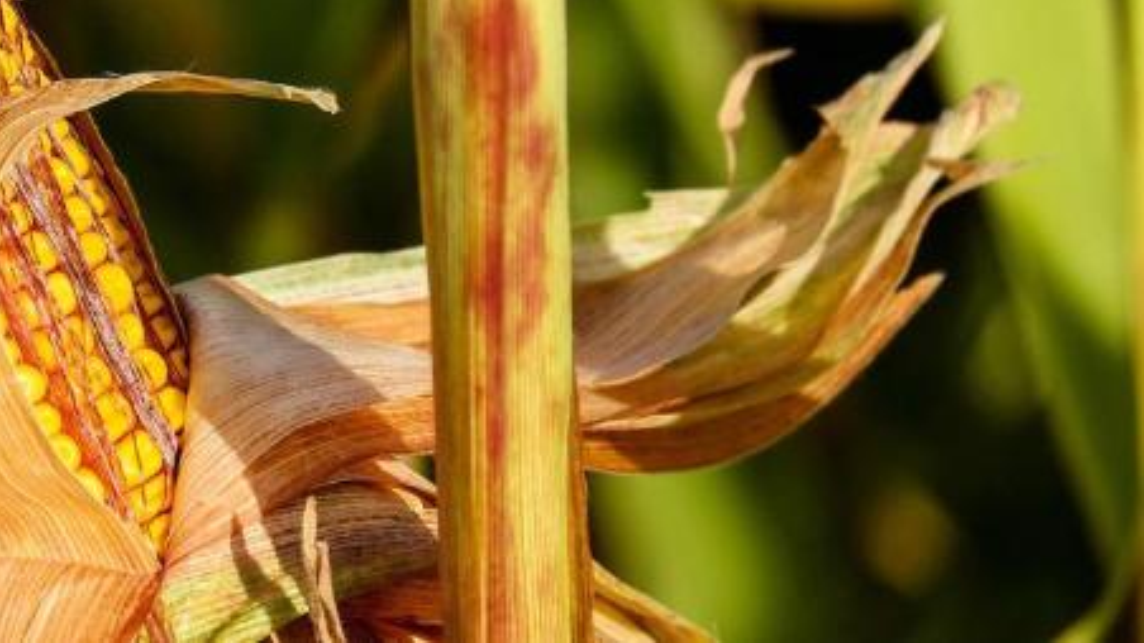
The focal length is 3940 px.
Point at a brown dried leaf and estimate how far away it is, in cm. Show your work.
Location: (715, 282)
Endpoints: (267, 456), (1003, 168)
Apparent size = √((1003 - 267)² + (456 - 168)²) = 790 px
Actual size ≈ 12.5 cm
Distance from the camera = focal length · actual size / apparent size = 3940 · 12.5 / 790 = 62.3 cm
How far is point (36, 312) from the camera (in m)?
0.593
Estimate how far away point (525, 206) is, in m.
0.534
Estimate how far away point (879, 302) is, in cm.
61.8
